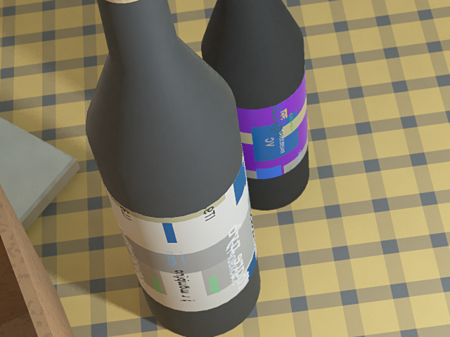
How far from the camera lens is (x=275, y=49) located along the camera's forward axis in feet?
1.81

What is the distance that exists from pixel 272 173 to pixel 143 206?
0.519 ft

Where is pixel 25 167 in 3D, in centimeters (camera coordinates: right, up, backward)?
(-14.0, 0.1, -69.7)

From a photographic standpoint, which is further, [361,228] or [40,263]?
[361,228]

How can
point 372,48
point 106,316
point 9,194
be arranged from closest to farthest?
point 106,316
point 9,194
point 372,48

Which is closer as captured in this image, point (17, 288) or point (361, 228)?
point (17, 288)

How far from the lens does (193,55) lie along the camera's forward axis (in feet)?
1.53

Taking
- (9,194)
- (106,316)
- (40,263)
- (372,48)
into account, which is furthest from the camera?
(372,48)

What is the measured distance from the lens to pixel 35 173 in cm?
69.4

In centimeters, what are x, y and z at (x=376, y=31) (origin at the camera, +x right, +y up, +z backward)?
(11.5, 10.4, -75.5)

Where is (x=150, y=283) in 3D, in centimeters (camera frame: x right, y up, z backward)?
(-4.3, -6.7, -58.2)

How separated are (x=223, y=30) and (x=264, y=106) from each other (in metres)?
0.06

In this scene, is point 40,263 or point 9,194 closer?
point 40,263

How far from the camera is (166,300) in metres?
0.59

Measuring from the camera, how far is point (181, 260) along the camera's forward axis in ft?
1.78

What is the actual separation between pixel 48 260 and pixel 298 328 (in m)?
0.18

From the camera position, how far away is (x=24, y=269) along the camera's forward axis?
1.553ft

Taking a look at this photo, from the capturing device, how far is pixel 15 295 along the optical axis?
62.6cm

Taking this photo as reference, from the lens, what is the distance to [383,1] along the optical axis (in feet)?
2.53

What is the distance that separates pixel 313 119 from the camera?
71.5 cm

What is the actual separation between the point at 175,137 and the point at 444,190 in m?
0.27

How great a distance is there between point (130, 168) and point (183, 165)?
26mm

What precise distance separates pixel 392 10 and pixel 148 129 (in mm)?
362
